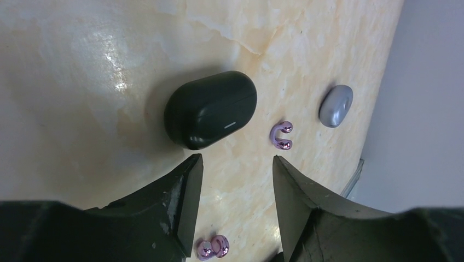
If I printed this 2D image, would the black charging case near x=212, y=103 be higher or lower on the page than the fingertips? Higher
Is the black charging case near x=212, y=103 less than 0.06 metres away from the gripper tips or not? Yes
